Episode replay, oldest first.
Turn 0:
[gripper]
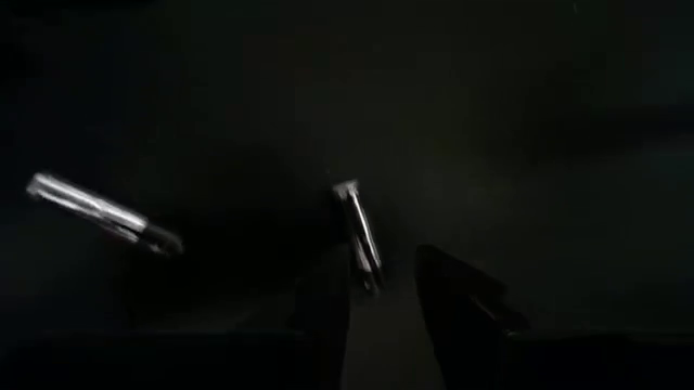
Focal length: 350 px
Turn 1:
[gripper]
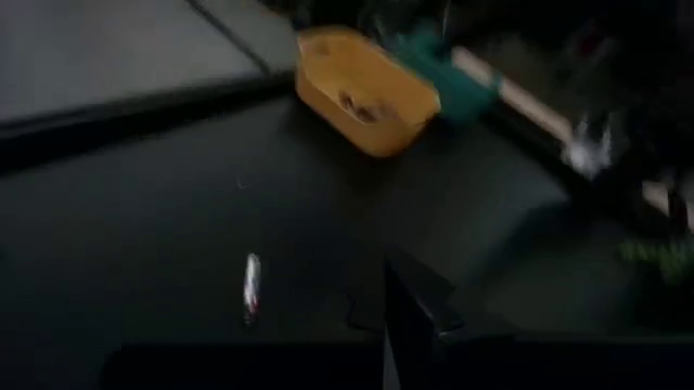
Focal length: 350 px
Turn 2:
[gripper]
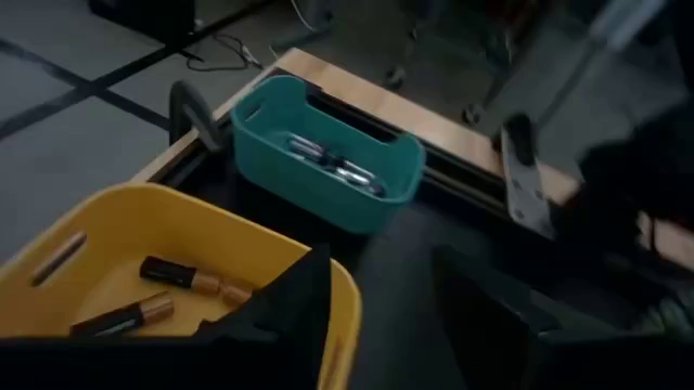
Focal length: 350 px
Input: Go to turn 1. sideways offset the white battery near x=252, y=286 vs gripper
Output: left 7.6 cm
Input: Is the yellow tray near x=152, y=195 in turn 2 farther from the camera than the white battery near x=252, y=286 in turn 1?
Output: no
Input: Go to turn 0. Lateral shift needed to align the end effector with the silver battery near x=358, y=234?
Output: left 0.7 cm
